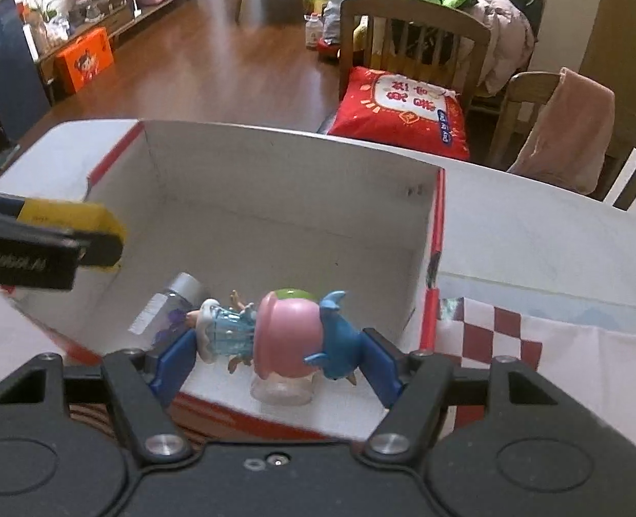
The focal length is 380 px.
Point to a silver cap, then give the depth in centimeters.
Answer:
(185, 287), 28.7 centimeters

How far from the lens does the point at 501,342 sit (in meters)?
0.306

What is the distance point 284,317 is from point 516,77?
0.776m

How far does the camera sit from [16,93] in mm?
1554

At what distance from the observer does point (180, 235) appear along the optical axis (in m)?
0.362

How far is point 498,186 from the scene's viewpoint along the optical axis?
43.8cm

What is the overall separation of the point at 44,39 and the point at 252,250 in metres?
2.539

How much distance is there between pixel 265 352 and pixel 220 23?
336.6cm

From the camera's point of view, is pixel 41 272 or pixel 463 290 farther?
pixel 463 290

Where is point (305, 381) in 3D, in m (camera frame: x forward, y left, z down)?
(0.131, 0.004, 0.044)

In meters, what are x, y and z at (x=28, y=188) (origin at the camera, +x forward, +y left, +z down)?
(0.407, 0.394, -0.094)

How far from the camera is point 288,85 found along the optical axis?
79.06 inches

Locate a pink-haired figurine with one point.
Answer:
[282, 331]

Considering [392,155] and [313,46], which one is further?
[313,46]

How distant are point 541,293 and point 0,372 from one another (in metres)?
0.538

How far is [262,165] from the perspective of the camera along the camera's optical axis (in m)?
0.329

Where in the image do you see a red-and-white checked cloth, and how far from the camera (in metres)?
[492,336], 0.308 metres

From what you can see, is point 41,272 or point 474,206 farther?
point 474,206

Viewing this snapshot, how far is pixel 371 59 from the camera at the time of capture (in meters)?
1.508

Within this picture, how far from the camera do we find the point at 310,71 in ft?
7.024
